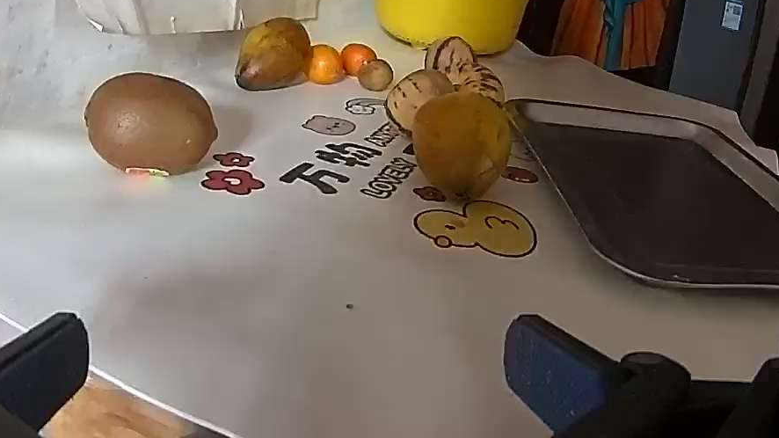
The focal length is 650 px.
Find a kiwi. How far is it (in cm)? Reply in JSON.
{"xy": [146, 120], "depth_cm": 29.5}
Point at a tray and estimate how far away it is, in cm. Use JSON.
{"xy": [664, 196], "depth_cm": 37.0}
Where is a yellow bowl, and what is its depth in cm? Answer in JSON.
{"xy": [424, 5], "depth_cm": 66.5}
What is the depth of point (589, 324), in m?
0.23
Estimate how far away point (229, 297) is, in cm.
23.0
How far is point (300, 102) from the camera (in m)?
0.47
